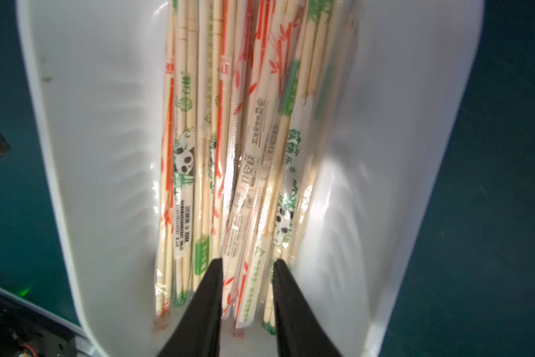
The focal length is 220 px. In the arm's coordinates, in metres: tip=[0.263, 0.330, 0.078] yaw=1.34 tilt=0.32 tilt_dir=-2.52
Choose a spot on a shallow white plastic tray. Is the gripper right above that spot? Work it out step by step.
Shallow white plastic tray: at (91, 12)
Spot straight below the gripper: (261, 219)
Error right in the image ≈ -0.085 m
Error up in the image ≈ 0.108 m
Image right, in the arm's axes = (cos(yaw), sin(yaw)) = (cos(1.34), sin(1.34)) = (0.229, 0.973)
Image up, in the arm's axes = (-sin(yaw), cos(yaw)) = (-0.973, 0.229)
Move = error right × image right + error up × image up = -0.085 × (0.229, 0.973) + 0.108 × (-0.973, 0.229) = (-0.125, -0.058) m
New position = tip + move = (0.263, 0.330) + (-0.125, -0.058) = (0.138, 0.272) m
Length of the move = √((-0.125)² + (-0.058)²) = 0.138 m
Lined up (within 0.02 m)? 0.138 ≥ 0.02, so no
